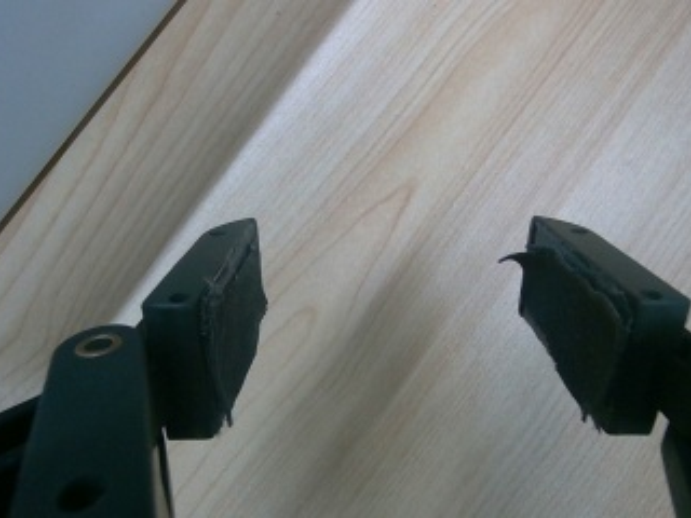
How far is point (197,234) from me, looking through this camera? about 146 millimetres
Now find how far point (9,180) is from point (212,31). about 78 millimetres
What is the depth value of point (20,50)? about 153 millimetres
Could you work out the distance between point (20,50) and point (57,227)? about 59 millimetres
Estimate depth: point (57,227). about 147 millimetres
